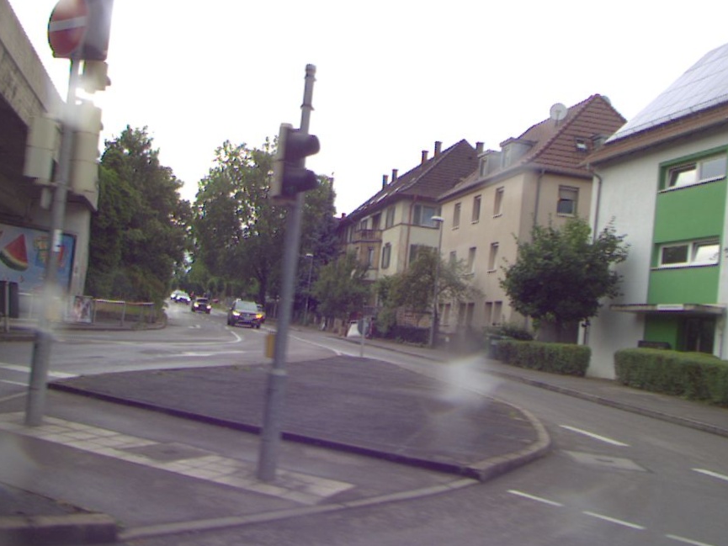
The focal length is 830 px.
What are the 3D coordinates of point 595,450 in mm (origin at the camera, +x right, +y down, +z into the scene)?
(3126, 2328, 11454)

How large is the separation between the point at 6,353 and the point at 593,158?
26.9m

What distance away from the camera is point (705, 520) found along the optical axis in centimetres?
769

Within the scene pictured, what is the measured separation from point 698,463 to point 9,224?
28.9 m

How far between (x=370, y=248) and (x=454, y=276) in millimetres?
22139

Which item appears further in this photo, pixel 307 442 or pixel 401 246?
pixel 401 246

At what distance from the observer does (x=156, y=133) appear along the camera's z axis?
4719 cm

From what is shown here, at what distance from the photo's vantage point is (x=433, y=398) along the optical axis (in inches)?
550

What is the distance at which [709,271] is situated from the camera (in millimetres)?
27852

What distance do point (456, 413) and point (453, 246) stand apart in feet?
128

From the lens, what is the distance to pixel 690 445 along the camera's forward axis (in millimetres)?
14038

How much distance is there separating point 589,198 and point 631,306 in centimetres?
1410

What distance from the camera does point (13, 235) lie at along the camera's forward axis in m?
33.2

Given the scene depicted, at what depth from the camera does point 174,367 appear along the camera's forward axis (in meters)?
15.2

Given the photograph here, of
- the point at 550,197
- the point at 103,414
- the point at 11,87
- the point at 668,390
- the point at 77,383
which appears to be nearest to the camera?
the point at 103,414

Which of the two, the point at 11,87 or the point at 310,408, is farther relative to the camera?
the point at 11,87

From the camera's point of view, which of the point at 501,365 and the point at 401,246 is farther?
the point at 401,246

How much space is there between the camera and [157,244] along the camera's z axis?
148 ft

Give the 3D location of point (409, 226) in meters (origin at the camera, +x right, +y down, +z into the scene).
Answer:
(3.27, -3.25, 61.84)

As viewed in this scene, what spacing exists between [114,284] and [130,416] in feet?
113

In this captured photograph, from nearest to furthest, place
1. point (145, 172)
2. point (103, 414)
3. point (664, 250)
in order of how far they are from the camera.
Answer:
point (103, 414)
point (664, 250)
point (145, 172)

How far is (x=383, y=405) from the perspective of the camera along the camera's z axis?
12.2 metres

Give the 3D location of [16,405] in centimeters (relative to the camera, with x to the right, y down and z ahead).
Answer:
(-369, 135, 854)
